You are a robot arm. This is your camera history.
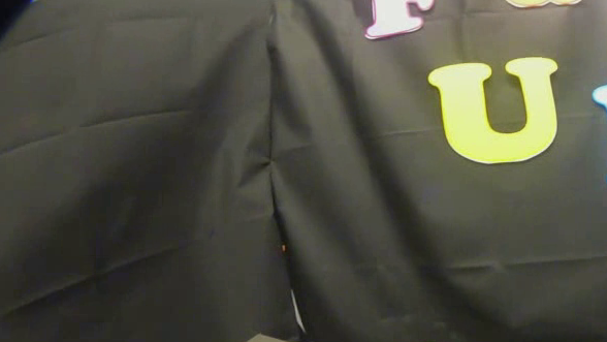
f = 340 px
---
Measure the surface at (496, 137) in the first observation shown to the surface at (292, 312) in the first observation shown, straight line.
0.791 metres.
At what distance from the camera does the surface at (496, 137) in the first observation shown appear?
0.746 metres.
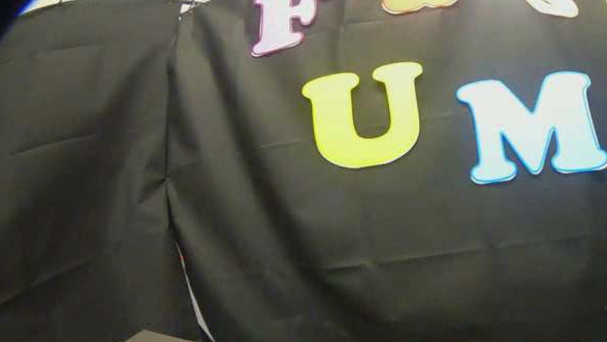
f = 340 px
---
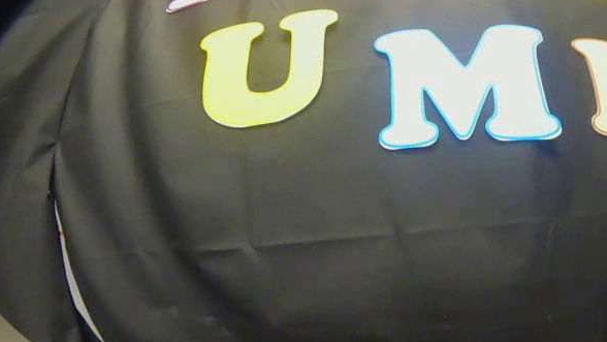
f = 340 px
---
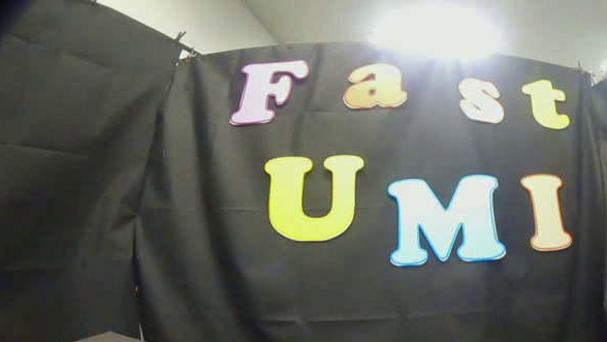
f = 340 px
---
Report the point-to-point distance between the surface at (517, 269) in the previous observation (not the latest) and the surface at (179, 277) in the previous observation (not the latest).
0.777 metres.
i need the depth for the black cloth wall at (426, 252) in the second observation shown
0.799 metres.
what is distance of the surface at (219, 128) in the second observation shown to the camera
1.034 metres.
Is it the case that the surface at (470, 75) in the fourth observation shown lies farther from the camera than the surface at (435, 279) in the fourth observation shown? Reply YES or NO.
YES.
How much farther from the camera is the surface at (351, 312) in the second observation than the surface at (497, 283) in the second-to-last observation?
0.333 metres.
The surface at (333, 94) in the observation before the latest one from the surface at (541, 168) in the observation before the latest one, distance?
0.462 metres.
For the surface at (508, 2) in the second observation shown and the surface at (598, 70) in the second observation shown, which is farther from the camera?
The surface at (508, 2) in the second observation shown.
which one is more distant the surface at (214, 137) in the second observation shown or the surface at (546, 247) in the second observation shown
The surface at (214, 137) in the second observation shown.
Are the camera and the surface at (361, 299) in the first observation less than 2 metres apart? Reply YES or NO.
YES.
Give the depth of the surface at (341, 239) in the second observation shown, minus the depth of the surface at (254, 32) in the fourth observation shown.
-1.859 metres.
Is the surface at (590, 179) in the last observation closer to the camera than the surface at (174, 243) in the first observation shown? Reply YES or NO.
NO.
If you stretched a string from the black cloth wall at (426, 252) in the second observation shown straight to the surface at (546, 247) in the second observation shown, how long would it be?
0.316 metres.
